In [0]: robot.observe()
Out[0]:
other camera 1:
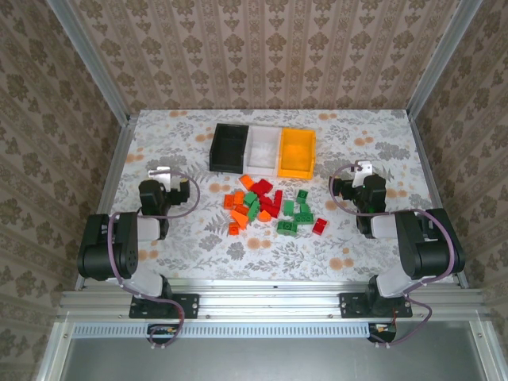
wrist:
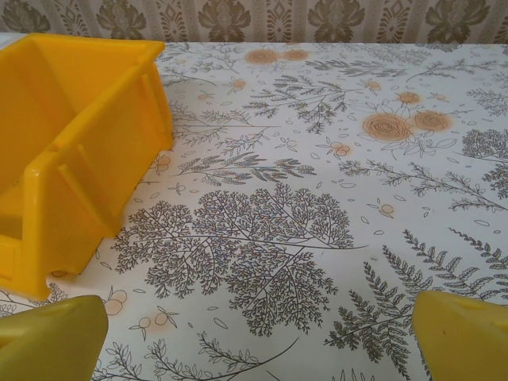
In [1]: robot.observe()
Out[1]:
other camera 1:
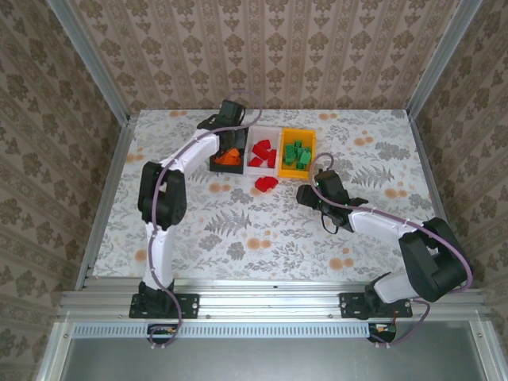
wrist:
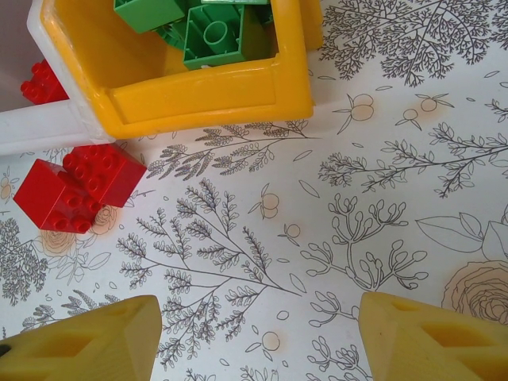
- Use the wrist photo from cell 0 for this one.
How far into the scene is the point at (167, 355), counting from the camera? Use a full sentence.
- The estimated depth of the point at (167, 355) from the camera is 158 mm.
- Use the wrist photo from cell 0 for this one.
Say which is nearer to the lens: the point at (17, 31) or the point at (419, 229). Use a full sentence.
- For the point at (17, 31) versus the point at (419, 229), closer to the camera is the point at (419, 229).
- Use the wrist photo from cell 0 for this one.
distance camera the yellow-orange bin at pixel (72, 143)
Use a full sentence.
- The depth of the yellow-orange bin at pixel (72, 143) is 155 mm.
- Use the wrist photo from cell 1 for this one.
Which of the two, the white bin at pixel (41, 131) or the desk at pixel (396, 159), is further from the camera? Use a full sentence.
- In terms of distance to the camera, between the white bin at pixel (41, 131) and the desk at pixel (396, 159) the larger belongs to the white bin.
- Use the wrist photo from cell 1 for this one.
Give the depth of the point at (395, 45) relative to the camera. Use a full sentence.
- The estimated depth of the point at (395, 45) from the camera is 160 mm.
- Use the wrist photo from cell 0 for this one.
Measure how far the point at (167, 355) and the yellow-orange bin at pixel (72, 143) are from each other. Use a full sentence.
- The yellow-orange bin at pixel (72, 143) lies at a distance from the point at (167, 355) of about 118 mm.
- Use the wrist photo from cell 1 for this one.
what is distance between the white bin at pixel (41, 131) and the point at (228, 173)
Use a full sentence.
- In the real scene, the white bin at pixel (41, 131) and the point at (228, 173) are separated by 125 mm, point to point.
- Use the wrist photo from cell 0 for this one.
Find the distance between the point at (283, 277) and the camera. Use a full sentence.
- From where the picture was taken, the point at (283, 277) is about 183 mm away.
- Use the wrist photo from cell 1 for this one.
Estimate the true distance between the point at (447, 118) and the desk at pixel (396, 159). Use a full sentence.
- From the point at (447, 118) to the desk at pixel (396, 159) it is 29 mm.
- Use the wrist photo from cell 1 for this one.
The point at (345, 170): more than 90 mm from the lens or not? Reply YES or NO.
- YES.
